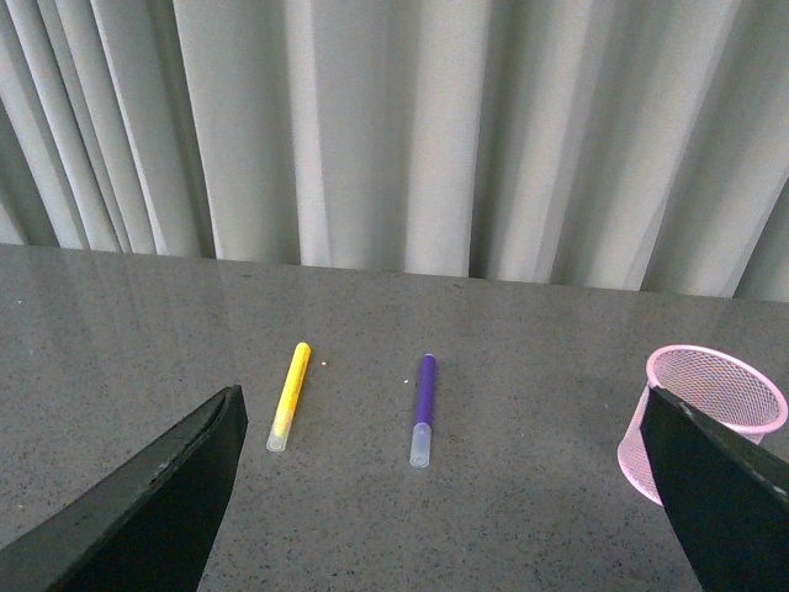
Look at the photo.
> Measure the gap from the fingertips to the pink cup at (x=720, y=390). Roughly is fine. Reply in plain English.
15 inches.
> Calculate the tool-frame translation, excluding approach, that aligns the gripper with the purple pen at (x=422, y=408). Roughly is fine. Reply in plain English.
Aligning the claw with the purple pen at (x=422, y=408) in the gripper's own frame takes 1 inch right and 9 inches down.
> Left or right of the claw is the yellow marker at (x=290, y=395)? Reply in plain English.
The answer is left.
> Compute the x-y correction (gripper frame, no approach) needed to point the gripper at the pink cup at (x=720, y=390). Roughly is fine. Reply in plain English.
To center the pink cup at (x=720, y=390) on the tool axis, the gripper moves 10 inches right and 7 inches down.
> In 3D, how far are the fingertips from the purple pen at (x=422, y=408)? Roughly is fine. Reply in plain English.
The purple pen at (x=422, y=408) is 14 inches away.
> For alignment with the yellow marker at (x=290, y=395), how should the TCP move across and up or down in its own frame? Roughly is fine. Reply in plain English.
Move the gripper 4 inches left and 9 inches down.
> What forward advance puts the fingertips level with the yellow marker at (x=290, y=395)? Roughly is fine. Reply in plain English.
Looks like 11 inches.
